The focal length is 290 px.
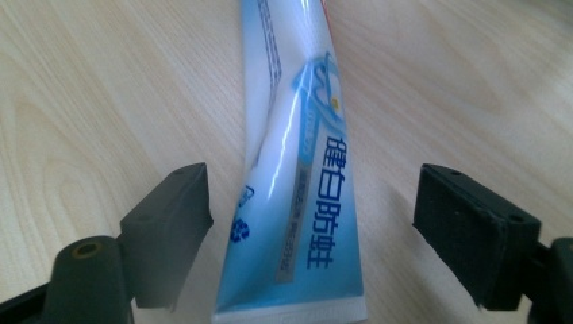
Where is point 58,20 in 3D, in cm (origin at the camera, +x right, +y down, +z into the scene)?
(-12.5, -7.7, 16.0)

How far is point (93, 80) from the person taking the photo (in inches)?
5.68

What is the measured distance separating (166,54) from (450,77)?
0.137 meters

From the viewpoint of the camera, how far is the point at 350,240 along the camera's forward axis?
98 mm

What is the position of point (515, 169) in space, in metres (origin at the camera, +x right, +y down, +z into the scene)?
(0.093, 0.003, 0.118)

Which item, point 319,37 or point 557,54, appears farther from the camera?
point 557,54

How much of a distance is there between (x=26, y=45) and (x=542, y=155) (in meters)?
0.252

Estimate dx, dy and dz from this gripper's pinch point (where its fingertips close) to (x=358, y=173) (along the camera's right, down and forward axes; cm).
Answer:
(2.1, -0.2, 0.9)

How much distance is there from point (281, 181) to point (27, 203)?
0.385 feet

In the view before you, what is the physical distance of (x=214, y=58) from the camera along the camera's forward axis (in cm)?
14.4

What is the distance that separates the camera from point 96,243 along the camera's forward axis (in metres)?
0.061

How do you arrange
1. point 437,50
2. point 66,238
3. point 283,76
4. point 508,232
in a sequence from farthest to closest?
point 437,50
point 66,238
point 283,76
point 508,232

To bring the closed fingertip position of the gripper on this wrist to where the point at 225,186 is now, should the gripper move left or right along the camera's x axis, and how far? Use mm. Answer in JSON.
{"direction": "left", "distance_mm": 34}

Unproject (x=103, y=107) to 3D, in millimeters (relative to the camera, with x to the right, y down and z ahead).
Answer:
(-87, -26, 139)

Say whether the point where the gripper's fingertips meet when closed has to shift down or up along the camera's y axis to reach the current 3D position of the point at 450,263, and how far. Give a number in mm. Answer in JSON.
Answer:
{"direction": "down", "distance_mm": 21}

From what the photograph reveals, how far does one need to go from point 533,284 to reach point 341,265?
4.9cm

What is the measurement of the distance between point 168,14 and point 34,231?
121 millimetres

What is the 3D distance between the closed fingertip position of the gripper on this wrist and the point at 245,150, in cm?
3.2

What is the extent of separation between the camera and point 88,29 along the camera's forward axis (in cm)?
15.7

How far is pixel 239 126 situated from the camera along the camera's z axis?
5.16 inches

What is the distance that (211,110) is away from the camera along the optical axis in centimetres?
13.5

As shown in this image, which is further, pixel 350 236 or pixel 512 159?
pixel 512 159

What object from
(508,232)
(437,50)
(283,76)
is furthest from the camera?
(437,50)

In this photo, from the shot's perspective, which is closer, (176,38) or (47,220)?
(47,220)

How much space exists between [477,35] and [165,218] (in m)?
0.159

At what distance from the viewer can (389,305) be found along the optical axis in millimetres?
104

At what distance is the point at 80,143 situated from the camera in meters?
0.133
